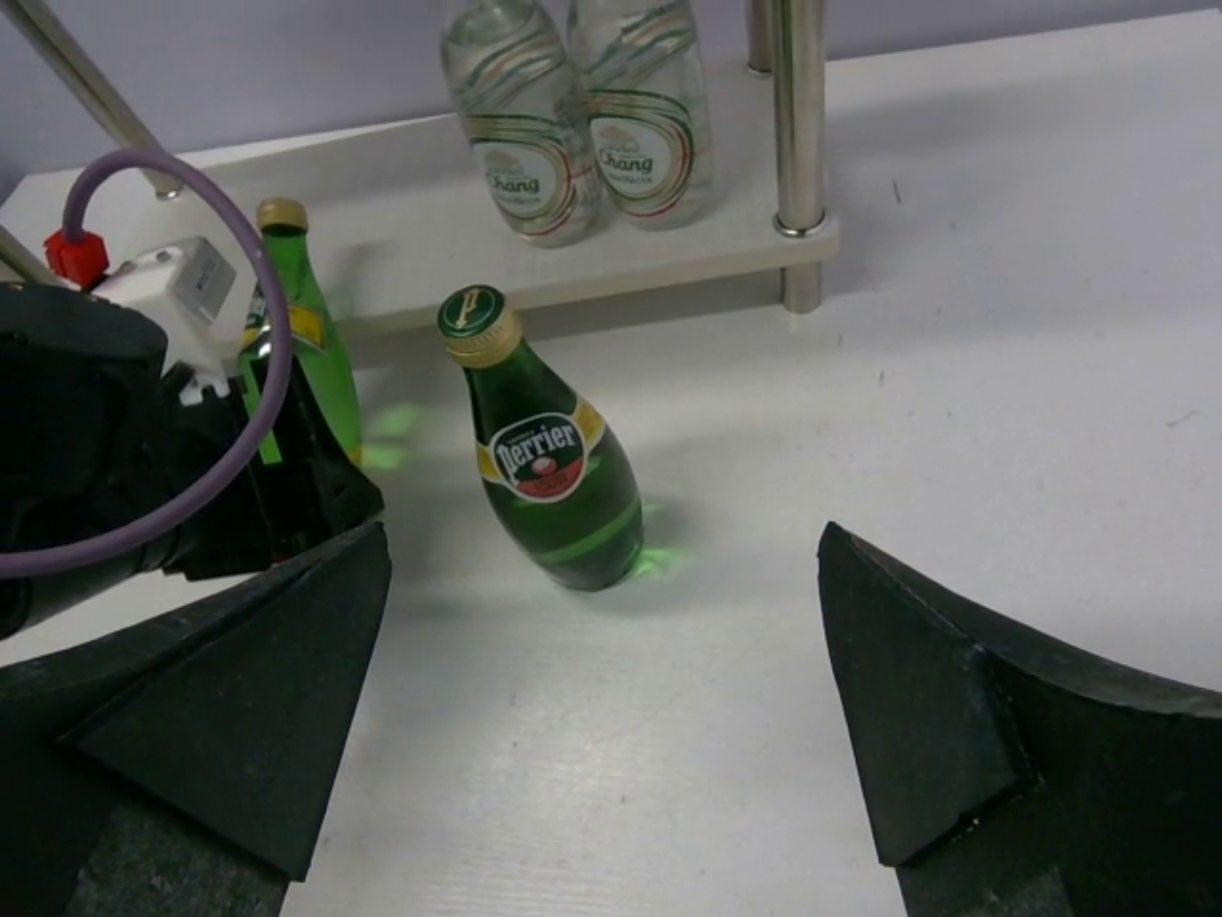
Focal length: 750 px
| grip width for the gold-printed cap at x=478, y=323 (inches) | 1.0 |
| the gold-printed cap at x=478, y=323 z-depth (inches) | 10.1 |
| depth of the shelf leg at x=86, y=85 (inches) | 19.7 |
